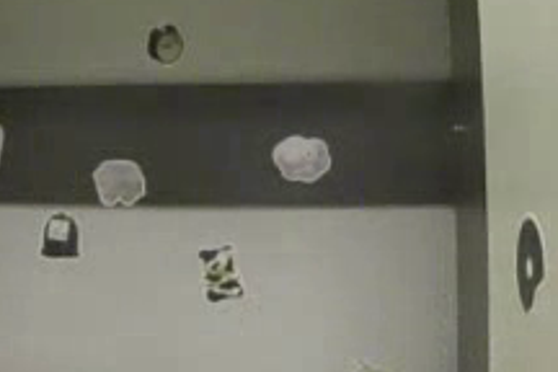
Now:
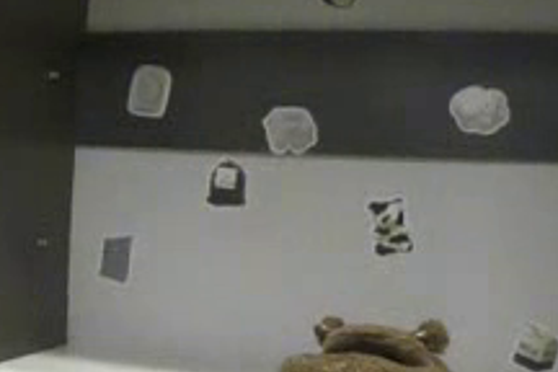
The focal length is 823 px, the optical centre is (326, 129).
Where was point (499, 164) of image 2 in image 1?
[323, 209]
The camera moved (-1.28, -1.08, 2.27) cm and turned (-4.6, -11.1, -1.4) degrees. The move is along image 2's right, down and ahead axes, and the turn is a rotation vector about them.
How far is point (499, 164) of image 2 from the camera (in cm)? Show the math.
In image 1: (323, 209)
Lens distortion: too large to triangulate
Estimated depth ≈ 70.6 cm
